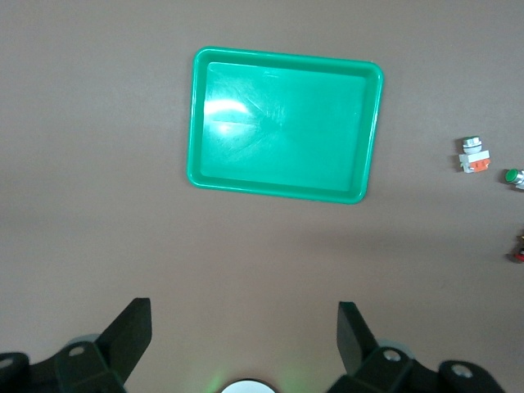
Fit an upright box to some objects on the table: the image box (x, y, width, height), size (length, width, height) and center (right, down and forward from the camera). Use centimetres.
- white and orange connector: [459, 136, 31, 37], [6.3, 4.3, 2.9], [38.9, -7.9, 57.8] cm
- green plastic tray: [187, 47, 196, 157], [33.5, 25.3, 2.4], [3.5, -12.7, 58.7] cm

